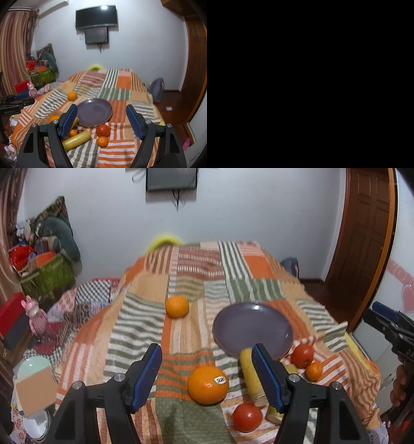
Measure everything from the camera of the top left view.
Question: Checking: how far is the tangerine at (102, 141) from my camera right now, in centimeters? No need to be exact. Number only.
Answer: 21

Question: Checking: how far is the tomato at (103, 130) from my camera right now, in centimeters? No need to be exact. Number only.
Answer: 24

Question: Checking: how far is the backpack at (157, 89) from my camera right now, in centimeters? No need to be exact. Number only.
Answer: 116

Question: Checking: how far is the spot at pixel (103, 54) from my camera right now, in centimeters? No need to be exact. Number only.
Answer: 134

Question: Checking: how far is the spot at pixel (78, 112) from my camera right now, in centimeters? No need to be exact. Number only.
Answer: 38

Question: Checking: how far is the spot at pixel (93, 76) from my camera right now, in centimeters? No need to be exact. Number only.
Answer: 68

